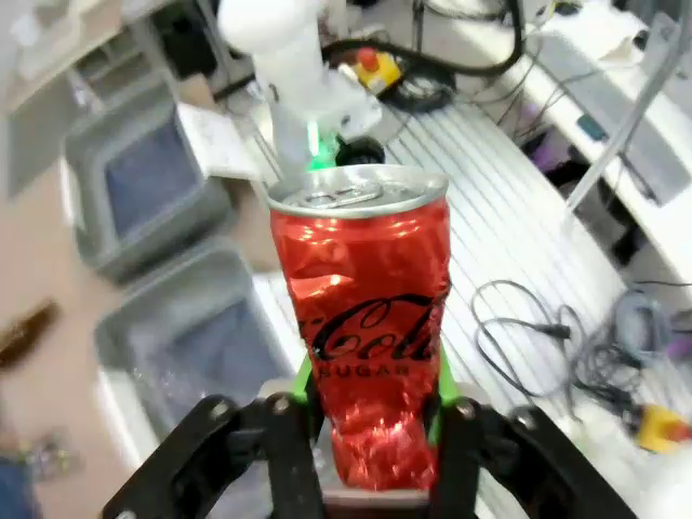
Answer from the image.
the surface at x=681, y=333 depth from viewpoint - 50.6 cm
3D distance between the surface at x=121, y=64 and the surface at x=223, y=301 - 242.7 cm
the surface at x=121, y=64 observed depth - 203.0 cm
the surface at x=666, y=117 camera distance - 57.7 cm
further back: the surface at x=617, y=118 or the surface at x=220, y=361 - the surface at x=617, y=118
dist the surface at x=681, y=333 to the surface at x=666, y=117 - 44.1 cm
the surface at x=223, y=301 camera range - 49.8 cm
